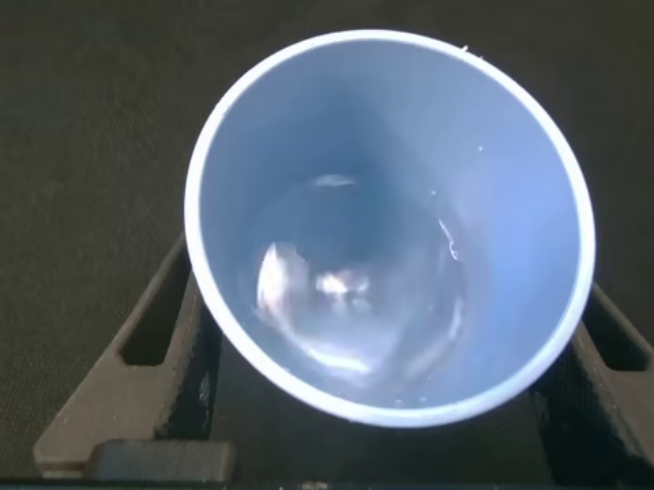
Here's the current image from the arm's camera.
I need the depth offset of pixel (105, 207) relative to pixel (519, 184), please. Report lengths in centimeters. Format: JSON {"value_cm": 8.2}
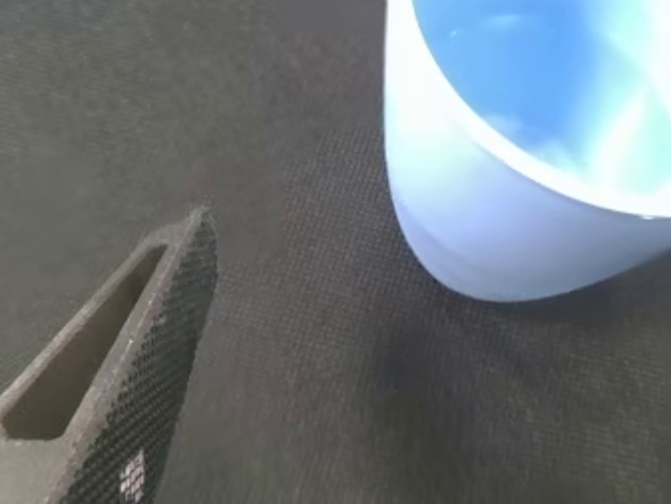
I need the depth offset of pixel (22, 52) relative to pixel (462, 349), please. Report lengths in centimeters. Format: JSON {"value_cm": 2.9}
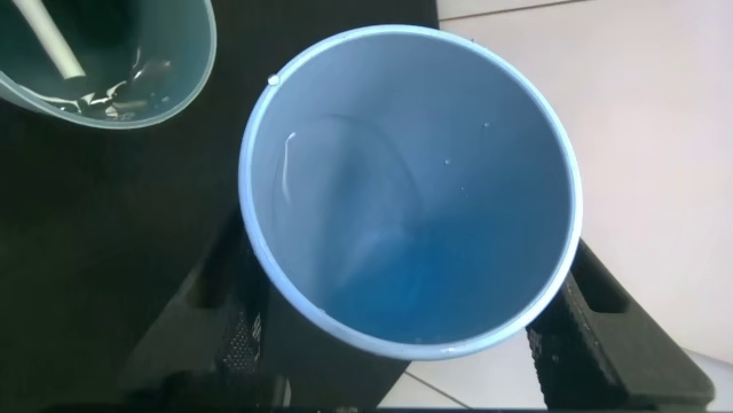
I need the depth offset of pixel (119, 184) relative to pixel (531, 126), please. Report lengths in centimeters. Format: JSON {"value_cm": 12.1}
